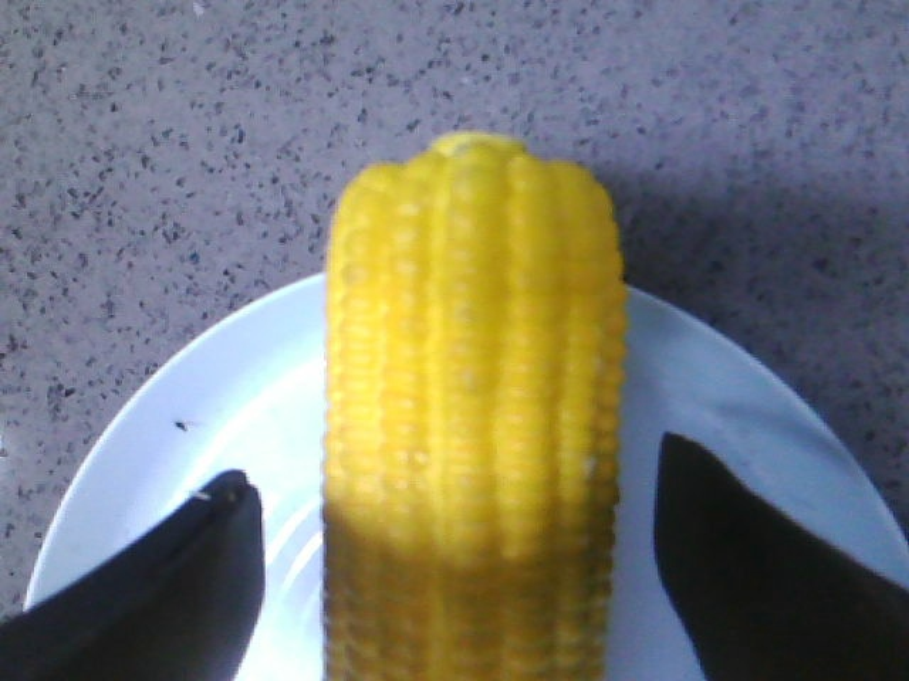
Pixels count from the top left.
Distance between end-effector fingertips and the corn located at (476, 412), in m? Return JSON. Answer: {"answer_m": 0.028}
